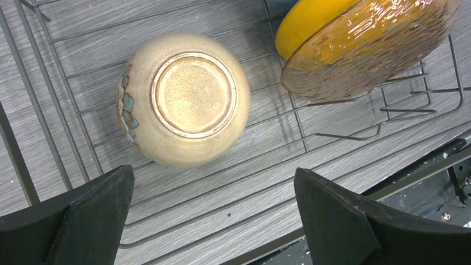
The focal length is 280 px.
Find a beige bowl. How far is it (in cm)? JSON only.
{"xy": [184, 93], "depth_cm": 18.9}
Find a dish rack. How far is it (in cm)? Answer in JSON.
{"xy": [74, 27], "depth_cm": 24.5}
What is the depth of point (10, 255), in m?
0.061
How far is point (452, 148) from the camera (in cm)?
35.9
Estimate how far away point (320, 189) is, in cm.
11.2
